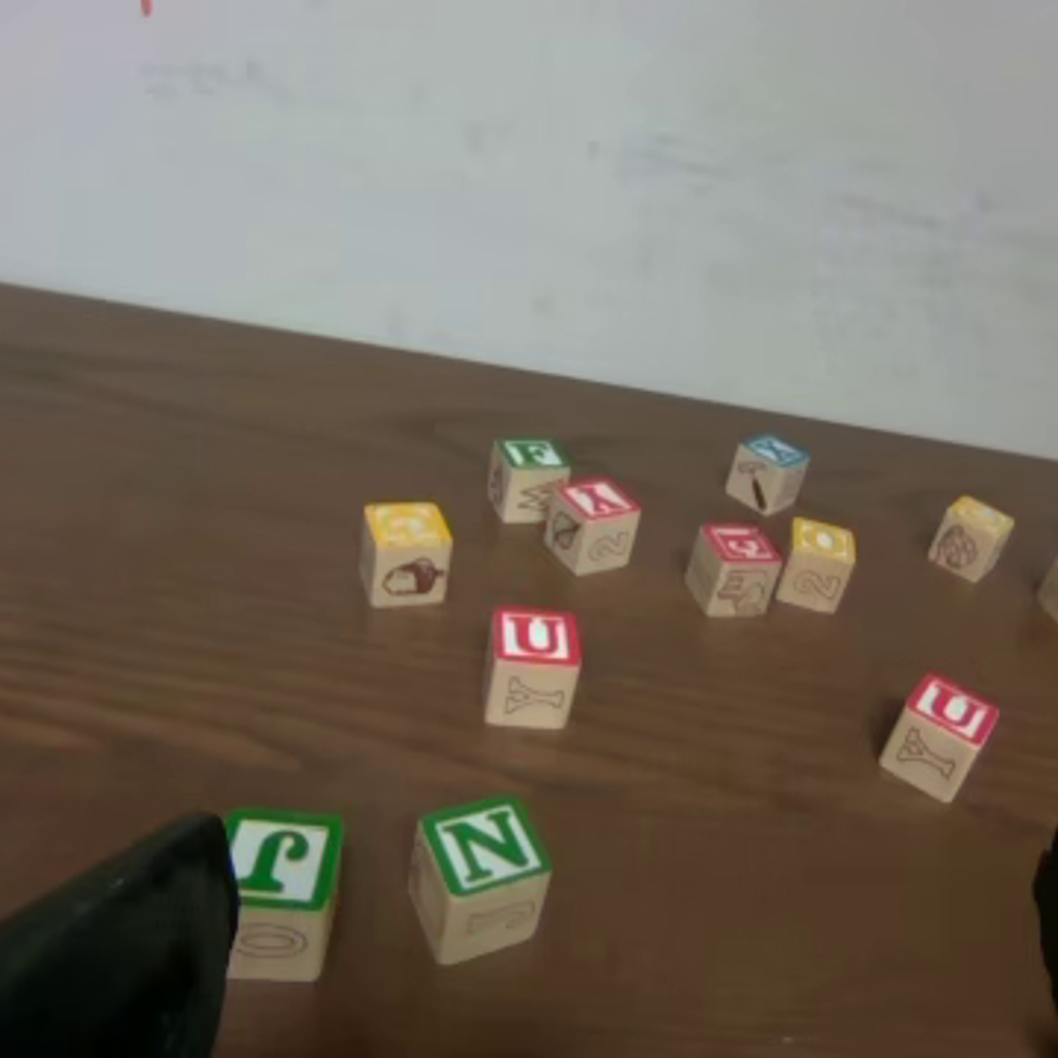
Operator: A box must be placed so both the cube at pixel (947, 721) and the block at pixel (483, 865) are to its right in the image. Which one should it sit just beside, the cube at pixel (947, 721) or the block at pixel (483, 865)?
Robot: the block
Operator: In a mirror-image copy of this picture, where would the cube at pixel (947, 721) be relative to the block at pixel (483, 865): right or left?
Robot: left
